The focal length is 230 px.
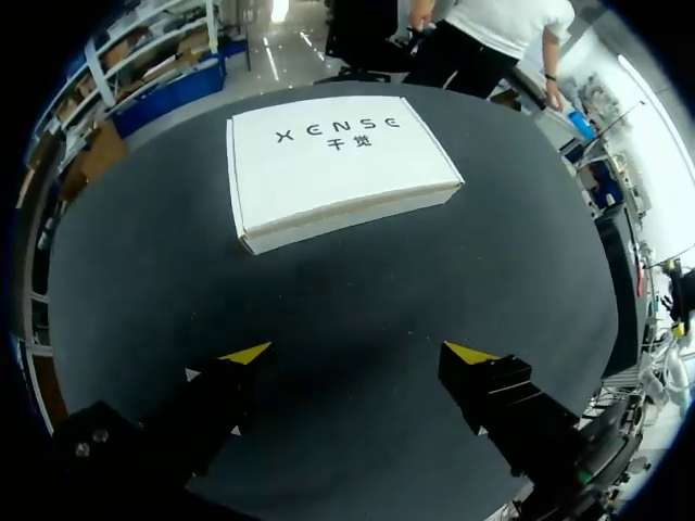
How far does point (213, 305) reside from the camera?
165 millimetres

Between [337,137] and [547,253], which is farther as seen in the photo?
[547,253]

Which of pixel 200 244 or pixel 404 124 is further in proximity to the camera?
pixel 404 124

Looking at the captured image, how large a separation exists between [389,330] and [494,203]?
218mm

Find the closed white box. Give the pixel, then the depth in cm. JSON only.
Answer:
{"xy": [338, 162], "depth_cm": 17.7}

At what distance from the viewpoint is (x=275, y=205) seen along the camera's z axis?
6.15 inches

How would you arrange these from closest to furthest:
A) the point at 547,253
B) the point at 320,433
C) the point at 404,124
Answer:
the point at 320,433
the point at 404,124
the point at 547,253

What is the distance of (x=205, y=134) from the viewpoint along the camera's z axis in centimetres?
20.7

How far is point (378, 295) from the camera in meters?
0.194

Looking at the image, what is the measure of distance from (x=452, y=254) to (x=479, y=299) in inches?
2.17

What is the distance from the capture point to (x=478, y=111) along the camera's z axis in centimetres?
32.4

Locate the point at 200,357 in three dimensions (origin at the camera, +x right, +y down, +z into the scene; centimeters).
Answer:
(-13.4, 7.6, 15.0)

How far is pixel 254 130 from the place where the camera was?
173 millimetres

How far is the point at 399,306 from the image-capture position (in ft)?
0.640

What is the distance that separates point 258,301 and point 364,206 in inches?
4.58

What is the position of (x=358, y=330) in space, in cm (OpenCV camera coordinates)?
(0.1, 5.1, 18.3)

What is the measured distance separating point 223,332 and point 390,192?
0.181 m

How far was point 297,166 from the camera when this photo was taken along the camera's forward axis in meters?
0.169
